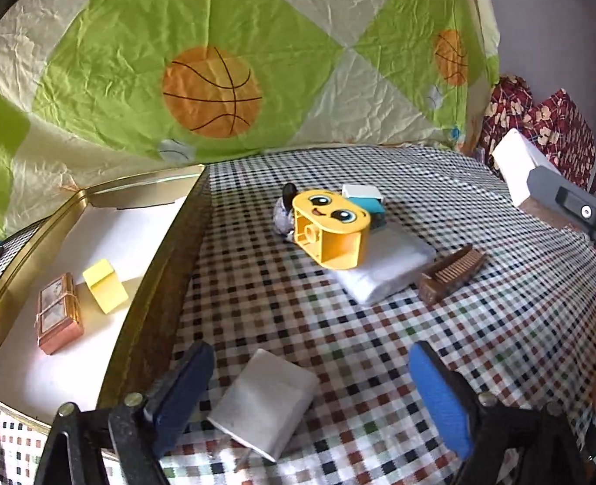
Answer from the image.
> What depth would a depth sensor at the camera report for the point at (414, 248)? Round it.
8 in
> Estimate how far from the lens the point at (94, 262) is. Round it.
8 in
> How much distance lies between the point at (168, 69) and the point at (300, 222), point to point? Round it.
13 in
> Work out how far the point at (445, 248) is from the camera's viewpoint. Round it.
10 in
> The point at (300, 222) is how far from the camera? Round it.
7 in
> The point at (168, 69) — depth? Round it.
12 in
